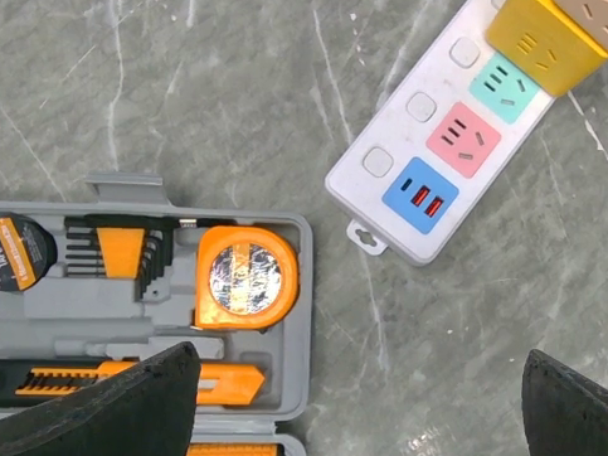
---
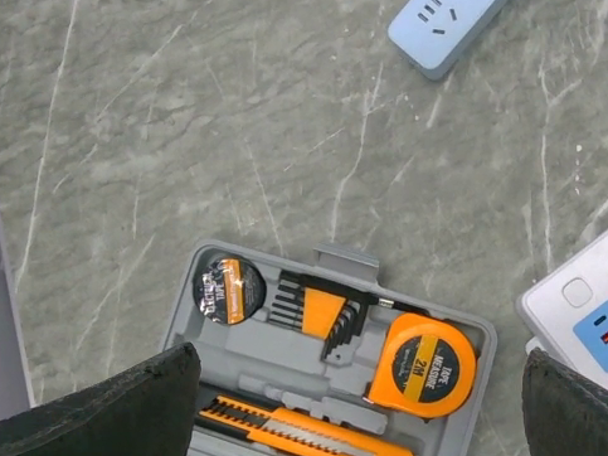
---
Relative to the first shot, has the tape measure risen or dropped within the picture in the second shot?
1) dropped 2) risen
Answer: 1) dropped
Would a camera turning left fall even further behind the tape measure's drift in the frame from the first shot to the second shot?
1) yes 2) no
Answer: 1) yes
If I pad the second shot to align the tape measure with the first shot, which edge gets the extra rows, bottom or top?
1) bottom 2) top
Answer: 1) bottom
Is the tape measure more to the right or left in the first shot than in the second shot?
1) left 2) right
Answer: 1) left
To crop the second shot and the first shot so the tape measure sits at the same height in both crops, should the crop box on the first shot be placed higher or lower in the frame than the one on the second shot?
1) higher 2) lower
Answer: 1) higher
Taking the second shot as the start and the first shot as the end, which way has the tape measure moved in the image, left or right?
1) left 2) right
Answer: 1) left
